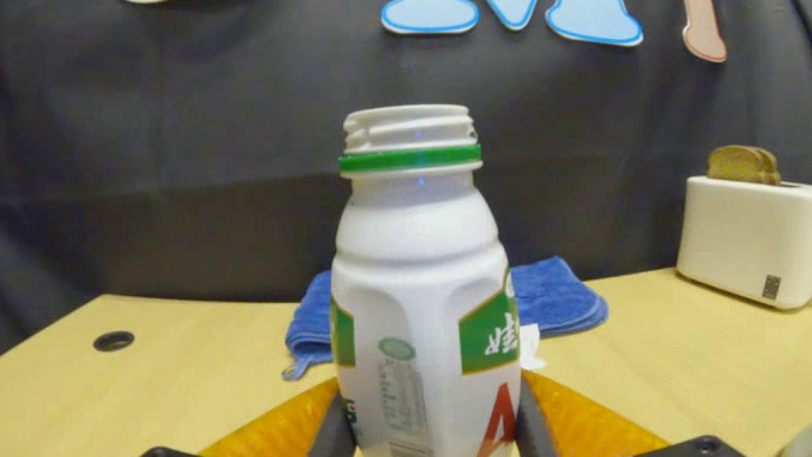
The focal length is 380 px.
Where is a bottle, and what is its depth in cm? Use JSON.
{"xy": [421, 289], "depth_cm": 9.0}
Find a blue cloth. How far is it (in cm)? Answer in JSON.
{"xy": [559, 301], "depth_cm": 41.3}
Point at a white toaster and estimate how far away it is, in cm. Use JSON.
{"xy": [738, 212], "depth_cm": 38.5}
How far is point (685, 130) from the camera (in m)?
0.507
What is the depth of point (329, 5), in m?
0.405
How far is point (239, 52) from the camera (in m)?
0.398
